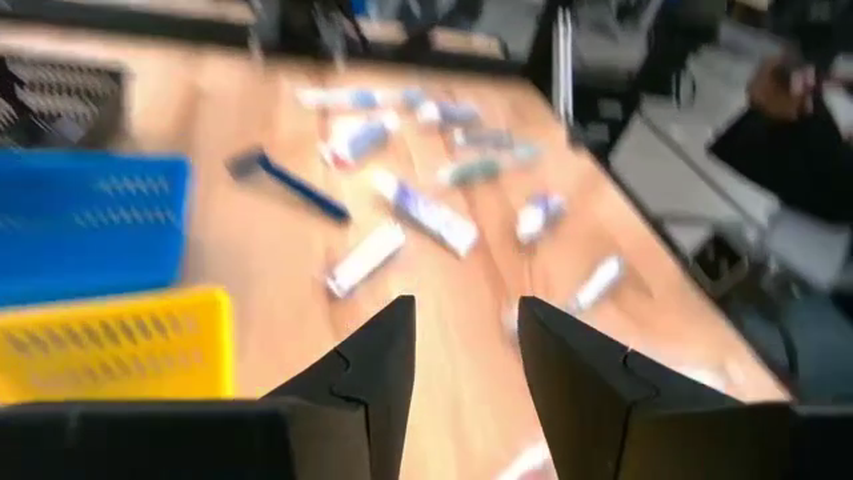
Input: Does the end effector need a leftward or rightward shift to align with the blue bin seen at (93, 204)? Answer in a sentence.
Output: Relative to my fingers, the blue bin seen at (93, 204) is on my left.
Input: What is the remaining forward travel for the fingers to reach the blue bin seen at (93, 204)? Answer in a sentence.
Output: The forward distance from the fingertips along the approach axis to the blue bin seen at (93, 204) is 0.189 m.
